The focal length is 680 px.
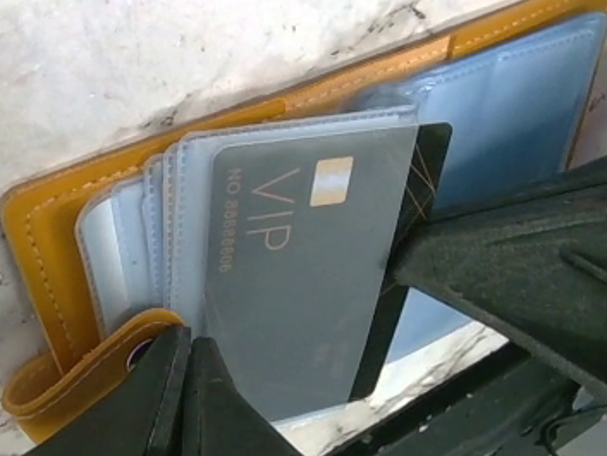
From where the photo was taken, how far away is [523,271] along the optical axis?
159mm

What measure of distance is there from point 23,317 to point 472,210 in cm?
10.2

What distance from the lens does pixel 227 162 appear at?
12.8cm

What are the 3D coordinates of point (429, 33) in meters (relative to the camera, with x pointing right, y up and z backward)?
(0.027, 0.042, -0.154)

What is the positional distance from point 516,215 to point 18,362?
0.369ft

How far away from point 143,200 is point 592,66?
4.77 inches

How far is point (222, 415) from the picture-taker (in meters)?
0.093

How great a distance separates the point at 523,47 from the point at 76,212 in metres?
0.108

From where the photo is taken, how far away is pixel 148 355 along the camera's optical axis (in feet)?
0.399

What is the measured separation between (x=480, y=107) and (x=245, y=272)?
68 mm

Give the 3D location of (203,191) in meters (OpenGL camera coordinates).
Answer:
(-0.019, 0.007, -0.130)

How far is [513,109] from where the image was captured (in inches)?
6.78

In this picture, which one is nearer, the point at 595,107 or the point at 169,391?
the point at 169,391

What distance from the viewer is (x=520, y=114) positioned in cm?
17.4

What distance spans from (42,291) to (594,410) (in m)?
0.345

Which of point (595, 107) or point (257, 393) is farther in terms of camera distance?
point (595, 107)

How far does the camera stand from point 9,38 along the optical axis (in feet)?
0.325

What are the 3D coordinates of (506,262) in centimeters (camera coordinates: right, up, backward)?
(4.5, -0.8, -15.8)

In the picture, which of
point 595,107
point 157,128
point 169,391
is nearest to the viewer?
point 169,391

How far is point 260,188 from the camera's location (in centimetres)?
13.5

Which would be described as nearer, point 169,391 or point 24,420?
point 169,391

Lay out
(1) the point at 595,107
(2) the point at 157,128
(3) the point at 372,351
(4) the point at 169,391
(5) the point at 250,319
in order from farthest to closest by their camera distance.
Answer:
(1) the point at 595,107
(3) the point at 372,351
(5) the point at 250,319
(2) the point at 157,128
(4) the point at 169,391

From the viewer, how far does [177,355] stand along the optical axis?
12.2 centimetres
